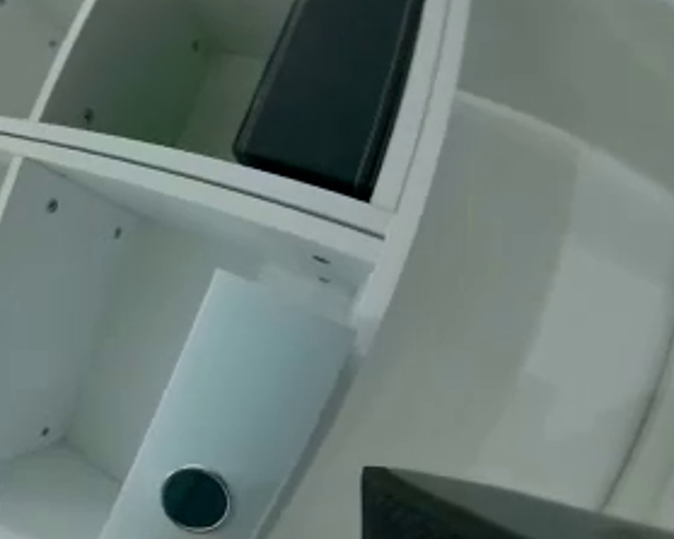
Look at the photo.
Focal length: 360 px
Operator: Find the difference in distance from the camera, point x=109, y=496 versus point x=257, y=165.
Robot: 13.2 centimetres
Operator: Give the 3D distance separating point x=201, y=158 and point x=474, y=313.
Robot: 36.3 centimetres
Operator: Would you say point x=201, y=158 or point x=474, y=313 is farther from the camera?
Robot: point x=474, y=313
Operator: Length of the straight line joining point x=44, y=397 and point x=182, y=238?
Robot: 29.1 centimetres
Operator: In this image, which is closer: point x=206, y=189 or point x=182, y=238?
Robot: point x=206, y=189
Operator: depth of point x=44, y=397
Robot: 34.9 centimetres
